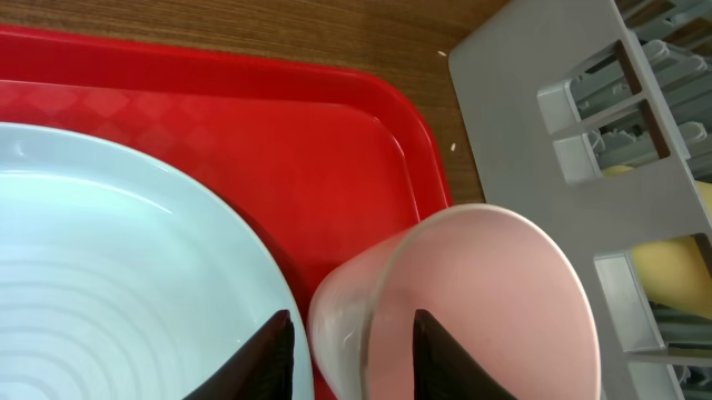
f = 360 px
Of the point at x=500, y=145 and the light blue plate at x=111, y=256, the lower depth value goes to the light blue plate at x=111, y=256.
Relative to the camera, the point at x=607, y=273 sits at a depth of 6.9 inches.
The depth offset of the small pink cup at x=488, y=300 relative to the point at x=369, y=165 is -2.6 inches.
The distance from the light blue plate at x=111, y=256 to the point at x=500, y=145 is 8.3 inches.
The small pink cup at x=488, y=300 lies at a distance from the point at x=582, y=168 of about 4.0 inches.
